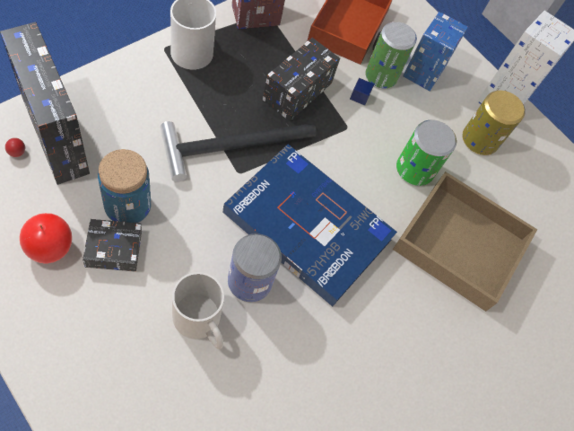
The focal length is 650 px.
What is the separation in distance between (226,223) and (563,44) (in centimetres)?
65.2

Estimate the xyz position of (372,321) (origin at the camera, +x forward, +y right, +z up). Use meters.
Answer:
(1.065, 0.139, -0.172)

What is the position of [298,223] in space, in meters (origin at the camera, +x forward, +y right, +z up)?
(1.087, 0.019, -0.013)

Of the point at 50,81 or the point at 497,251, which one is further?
the point at 497,251

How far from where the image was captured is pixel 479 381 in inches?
41.24

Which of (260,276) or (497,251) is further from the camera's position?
(497,251)

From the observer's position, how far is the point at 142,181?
3.214 ft

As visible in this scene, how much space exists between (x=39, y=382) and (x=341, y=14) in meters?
0.920

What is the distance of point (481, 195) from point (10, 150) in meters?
0.816

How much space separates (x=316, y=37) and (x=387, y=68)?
16.5cm

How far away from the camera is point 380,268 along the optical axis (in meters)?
1.110

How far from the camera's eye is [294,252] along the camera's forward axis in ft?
3.481

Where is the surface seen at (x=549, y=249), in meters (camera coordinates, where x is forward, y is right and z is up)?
(1.180, 0.466, -0.060)

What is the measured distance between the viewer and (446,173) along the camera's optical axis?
3.826ft

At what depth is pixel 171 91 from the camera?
1.210 metres

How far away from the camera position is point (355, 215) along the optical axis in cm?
111.1

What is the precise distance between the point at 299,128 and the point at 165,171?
25.5 cm

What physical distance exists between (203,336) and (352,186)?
0.387m

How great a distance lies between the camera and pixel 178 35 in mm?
1166

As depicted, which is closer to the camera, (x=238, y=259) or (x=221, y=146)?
(x=238, y=259)

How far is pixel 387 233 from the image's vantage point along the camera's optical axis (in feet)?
3.624
